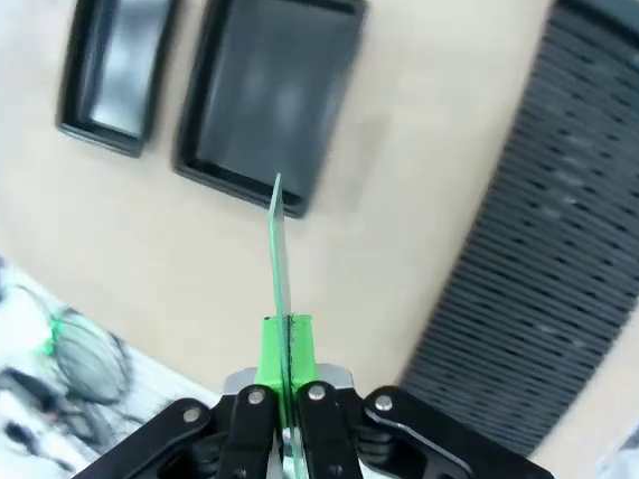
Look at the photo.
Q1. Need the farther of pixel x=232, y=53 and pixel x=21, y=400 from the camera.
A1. Pixel x=21, y=400.

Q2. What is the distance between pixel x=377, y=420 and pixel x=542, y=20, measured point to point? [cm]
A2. About 32.8 centimetres.

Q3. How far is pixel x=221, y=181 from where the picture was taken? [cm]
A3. About 35.4 centimetres.

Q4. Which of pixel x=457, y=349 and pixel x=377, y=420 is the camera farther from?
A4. Pixel x=457, y=349.

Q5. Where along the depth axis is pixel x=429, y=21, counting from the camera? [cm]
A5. About 29.0 centimetres.

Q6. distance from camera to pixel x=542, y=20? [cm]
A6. About 26.3 centimetres.

